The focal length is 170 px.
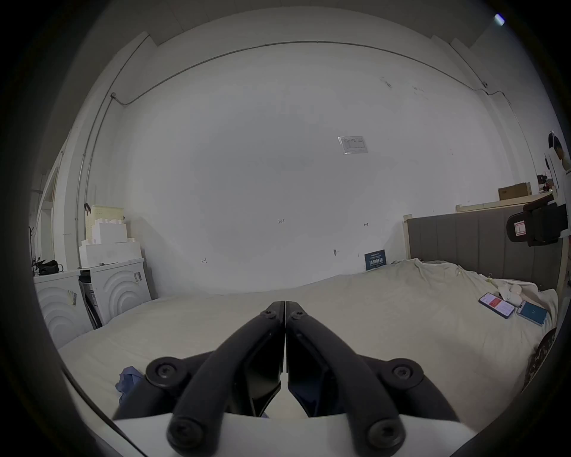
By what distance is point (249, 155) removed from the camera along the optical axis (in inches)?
47.12

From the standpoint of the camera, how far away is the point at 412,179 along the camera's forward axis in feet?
3.75

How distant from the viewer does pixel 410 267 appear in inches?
33.27

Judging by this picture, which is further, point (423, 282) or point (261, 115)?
point (261, 115)

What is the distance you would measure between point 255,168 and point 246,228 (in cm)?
44.6

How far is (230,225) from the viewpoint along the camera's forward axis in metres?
1.19

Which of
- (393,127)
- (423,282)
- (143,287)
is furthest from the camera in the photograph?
(393,127)

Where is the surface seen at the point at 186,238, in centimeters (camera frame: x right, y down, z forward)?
(-80.2, 7.4, 120.4)

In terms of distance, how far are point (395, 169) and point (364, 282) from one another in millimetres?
957

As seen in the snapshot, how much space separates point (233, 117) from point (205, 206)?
81.7 centimetres

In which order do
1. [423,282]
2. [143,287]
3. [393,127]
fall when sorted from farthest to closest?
[393,127] → [143,287] → [423,282]

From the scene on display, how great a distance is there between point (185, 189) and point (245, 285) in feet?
3.01

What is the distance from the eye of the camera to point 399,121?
3.757 feet

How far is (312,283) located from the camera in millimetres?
1090

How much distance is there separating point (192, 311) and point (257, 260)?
558 mm

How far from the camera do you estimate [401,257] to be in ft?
3.73

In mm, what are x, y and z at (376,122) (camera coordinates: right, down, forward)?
(797, -947, 1159)

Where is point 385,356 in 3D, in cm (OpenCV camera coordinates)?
(26.2, 33.8, 30.9)

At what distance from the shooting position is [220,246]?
3.908 feet

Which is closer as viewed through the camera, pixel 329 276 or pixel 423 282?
pixel 423 282

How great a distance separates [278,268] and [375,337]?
838mm

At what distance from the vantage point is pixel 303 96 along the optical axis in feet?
3.90
